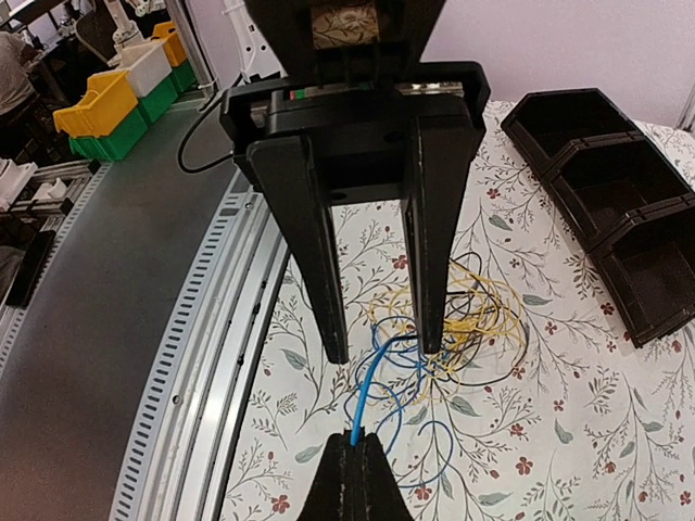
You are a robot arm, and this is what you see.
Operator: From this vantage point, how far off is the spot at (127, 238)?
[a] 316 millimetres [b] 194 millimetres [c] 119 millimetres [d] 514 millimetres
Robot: [d] 514 millimetres
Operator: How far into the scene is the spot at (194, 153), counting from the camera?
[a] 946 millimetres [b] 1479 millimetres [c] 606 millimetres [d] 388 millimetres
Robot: [c] 606 millimetres
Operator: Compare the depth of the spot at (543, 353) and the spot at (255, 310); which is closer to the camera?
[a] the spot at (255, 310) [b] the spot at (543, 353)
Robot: [b] the spot at (543, 353)
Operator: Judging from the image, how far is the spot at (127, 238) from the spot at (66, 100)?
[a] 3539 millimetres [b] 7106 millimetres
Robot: [a] 3539 millimetres
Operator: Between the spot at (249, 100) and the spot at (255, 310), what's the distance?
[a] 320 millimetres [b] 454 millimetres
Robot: [a] 320 millimetres
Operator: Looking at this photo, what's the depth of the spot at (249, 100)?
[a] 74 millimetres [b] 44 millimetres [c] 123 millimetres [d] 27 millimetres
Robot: [c] 123 millimetres
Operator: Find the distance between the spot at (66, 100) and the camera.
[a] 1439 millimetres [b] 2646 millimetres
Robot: [b] 2646 millimetres
